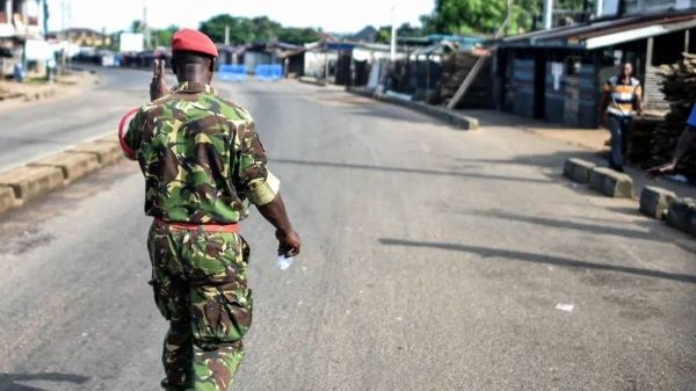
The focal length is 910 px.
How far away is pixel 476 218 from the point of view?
403 inches

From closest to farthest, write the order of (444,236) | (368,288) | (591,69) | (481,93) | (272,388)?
(272,388) < (368,288) < (444,236) < (591,69) < (481,93)

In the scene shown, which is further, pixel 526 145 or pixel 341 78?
pixel 341 78

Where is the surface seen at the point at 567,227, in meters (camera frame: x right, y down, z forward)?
(2.36, 0.35, 9.78)

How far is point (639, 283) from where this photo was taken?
7297 millimetres

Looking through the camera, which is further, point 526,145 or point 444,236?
point 526,145

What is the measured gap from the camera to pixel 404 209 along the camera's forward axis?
10766mm

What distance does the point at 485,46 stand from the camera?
1405 inches

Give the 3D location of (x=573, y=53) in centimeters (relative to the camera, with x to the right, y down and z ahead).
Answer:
(640, -402, 2591)

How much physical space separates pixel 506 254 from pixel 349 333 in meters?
2.96

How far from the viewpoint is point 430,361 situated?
17.1 ft

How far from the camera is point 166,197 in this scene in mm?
3523

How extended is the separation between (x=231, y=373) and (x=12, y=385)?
5.63 ft

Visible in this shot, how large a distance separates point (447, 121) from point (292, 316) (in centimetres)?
2203

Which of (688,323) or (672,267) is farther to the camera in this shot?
(672,267)

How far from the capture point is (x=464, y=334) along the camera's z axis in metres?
5.77

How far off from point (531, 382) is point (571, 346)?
76 cm

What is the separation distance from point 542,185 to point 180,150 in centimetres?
1047

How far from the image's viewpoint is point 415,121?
2747 centimetres

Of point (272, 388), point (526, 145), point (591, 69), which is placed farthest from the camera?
point (591, 69)

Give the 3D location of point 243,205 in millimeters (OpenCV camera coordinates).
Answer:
(-418, 42, 3639)

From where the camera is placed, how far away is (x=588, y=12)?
113 feet

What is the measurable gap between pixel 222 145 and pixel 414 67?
40.5 m
